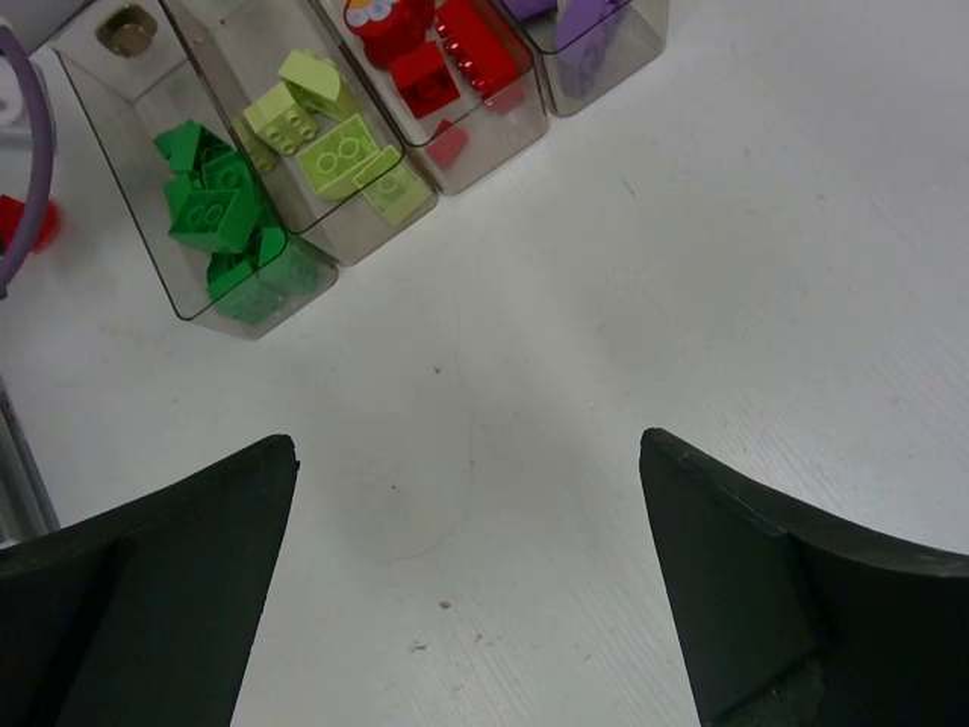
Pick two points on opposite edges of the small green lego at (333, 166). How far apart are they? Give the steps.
Physical size: about 4.7 cm
Endpoints: (310, 183), (372, 140)
Apparent size = sqrt((372 - 310)^2 + (183 - 140)^2) = 75 px
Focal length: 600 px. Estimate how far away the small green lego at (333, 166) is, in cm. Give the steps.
Depth = focal length * physical size / apparent size = 600 * 4.7 / 75 = 37.6 cm
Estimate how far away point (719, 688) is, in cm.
9.9
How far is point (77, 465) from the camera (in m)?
0.40
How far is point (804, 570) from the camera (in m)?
0.07
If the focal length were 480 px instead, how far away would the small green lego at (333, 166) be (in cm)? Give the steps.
Depth = focal length * physical size / apparent size = 480 * 4.7 / 75 = 30.1 cm
